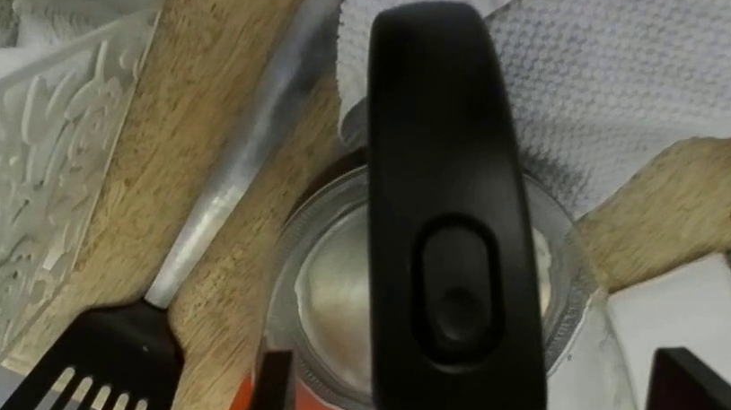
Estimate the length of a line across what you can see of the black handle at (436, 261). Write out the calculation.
True size ≈ 3.5 cm
Opposite edges: (369, 265), (535, 256)
Size in pixels = √((535 − 369)² + (265 − 256)²) = 166 px
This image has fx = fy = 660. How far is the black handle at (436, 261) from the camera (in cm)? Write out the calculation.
Depth = focal length × true size ÷ size in pixels = 660 × 3.5 ÷ 166 = 13.9 cm
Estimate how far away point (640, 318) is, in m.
0.34
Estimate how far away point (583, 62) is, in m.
0.25
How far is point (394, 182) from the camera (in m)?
0.14
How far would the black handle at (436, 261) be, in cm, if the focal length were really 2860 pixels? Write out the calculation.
Depth = focal length × true size ÷ size in pixels = 2860 × 3.5 ÷ 166 = 60.3 cm
